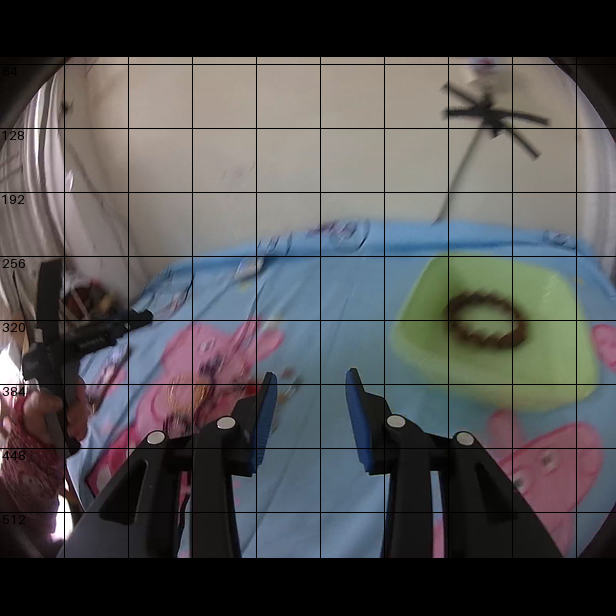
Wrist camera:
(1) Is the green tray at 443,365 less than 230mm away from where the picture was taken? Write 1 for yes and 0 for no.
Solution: 1
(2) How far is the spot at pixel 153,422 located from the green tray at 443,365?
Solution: 293mm
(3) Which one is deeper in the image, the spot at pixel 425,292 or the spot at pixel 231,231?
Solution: The spot at pixel 231,231
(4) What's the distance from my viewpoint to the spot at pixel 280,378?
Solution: 224mm
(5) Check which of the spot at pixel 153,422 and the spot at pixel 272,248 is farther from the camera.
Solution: The spot at pixel 272,248
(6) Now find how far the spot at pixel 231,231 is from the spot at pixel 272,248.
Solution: 134mm
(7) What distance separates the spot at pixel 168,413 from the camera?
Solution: 221mm
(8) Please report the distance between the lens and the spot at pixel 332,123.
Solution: 296mm
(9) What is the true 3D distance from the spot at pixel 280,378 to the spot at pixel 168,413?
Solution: 142mm
